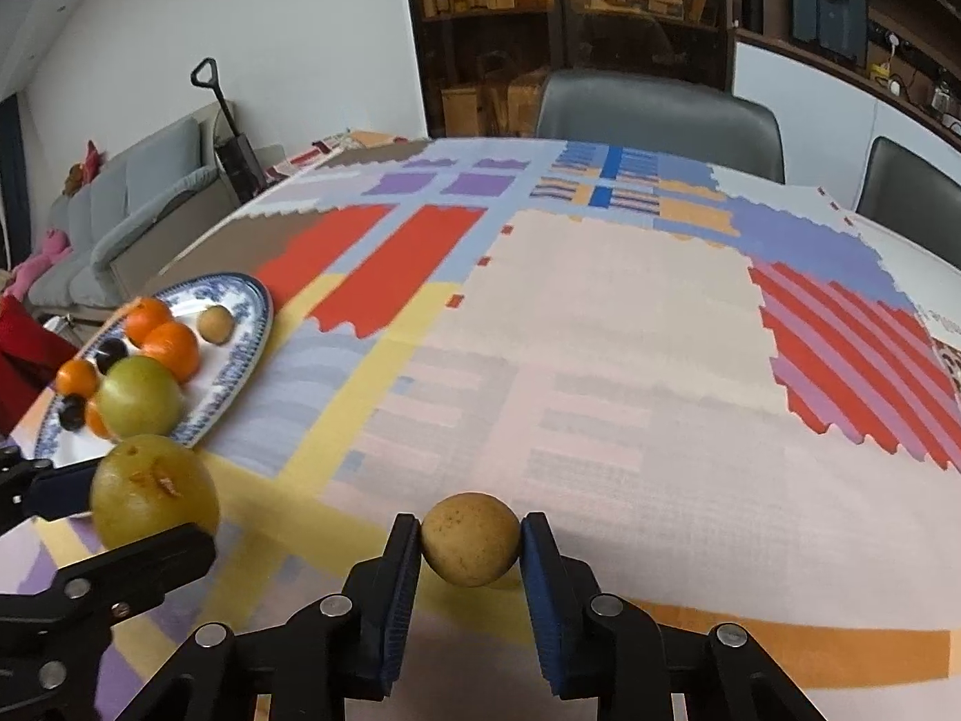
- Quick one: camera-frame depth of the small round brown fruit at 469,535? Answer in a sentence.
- Seen from the camera, the small round brown fruit at 469,535 lies at a depth of 10.7 centimetres.
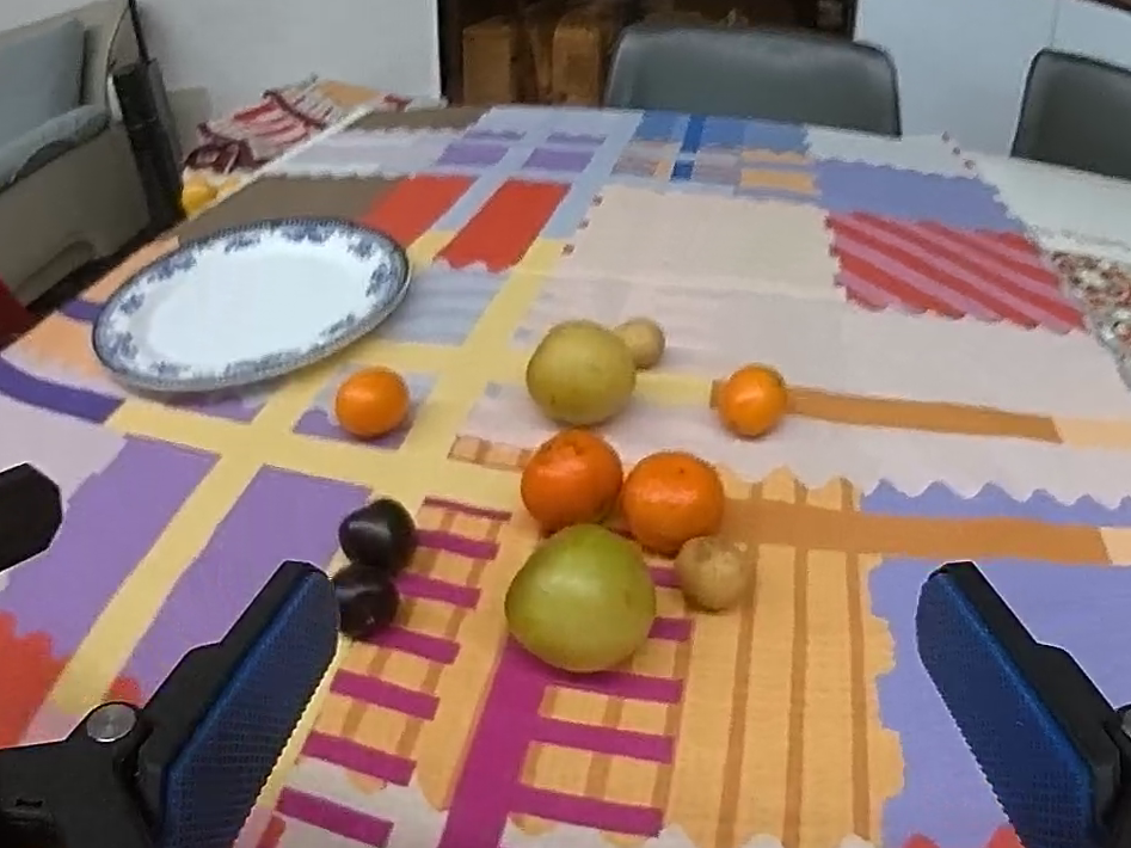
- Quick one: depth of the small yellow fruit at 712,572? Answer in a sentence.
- Seen from the camera, the small yellow fruit at 712,572 lies at a depth of 25.2 centimetres.
